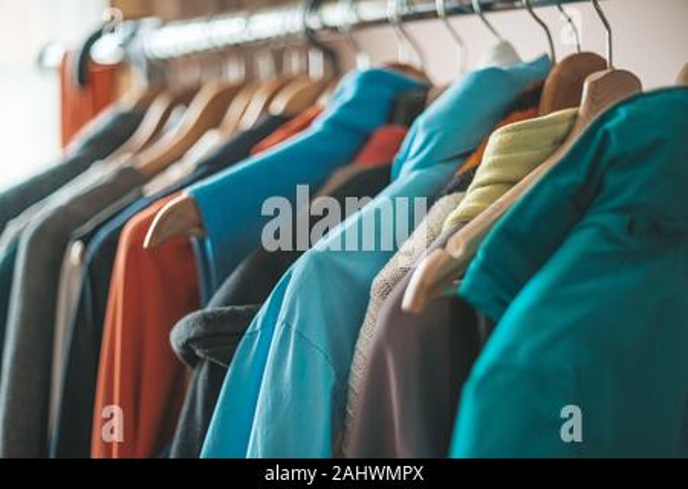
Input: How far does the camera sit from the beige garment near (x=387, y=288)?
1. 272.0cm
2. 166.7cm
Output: 2. 166.7cm
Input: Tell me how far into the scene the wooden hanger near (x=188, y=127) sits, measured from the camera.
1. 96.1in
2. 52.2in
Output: 1. 96.1in
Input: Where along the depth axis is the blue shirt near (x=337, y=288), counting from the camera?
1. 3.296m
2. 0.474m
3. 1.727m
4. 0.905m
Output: 3. 1.727m
